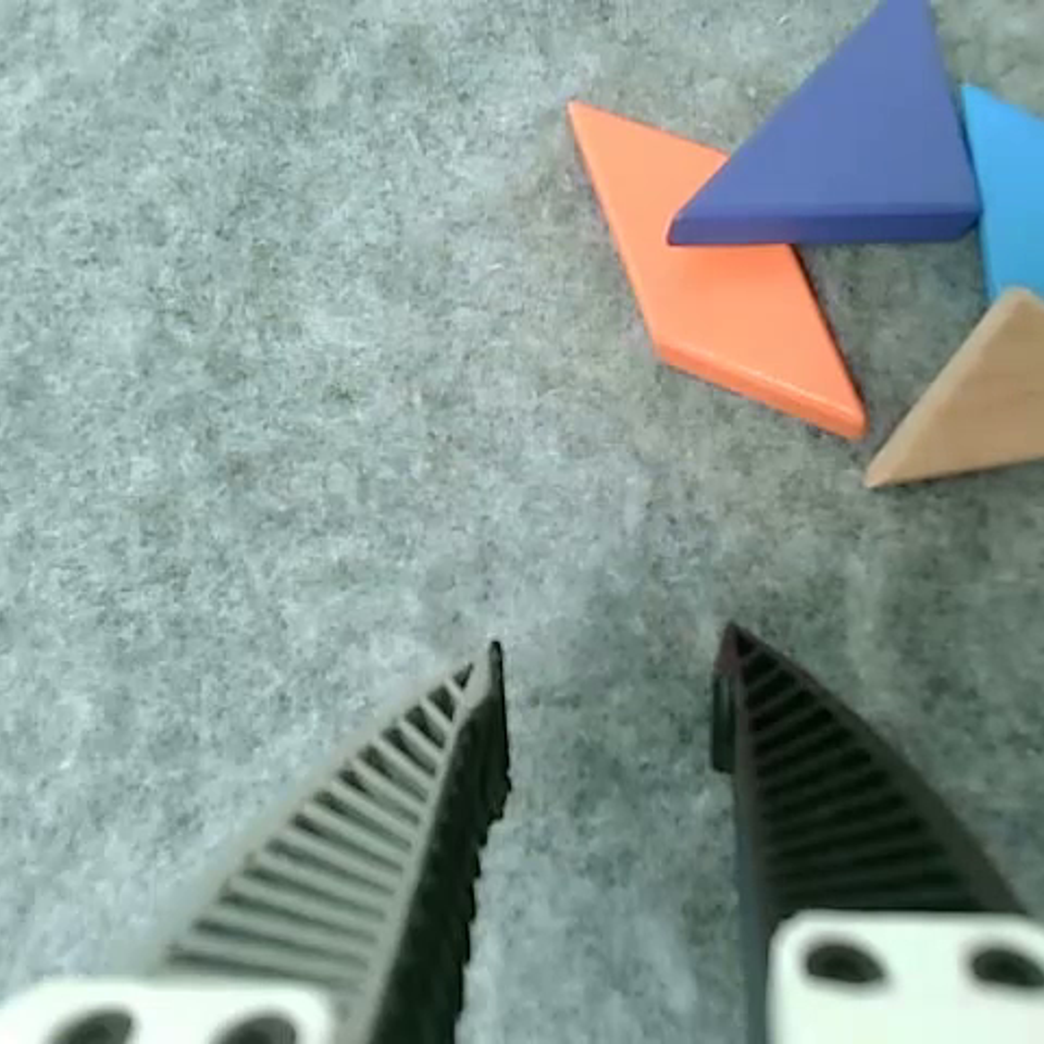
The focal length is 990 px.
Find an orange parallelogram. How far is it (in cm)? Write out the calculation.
Location: (716, 307)
Endpoints: (638, 304), (775, 243)
Size in the image = sqrt((775 - 638)^2 + (304 - 243)^2) = 150 px
Actual size: about 2.3 cm
Depth = focal length * actual size / size in the image = 990 * 2.3 / 150 = 15.2 cm
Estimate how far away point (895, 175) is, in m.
0.143
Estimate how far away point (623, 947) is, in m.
0.135
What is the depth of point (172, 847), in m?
0.145
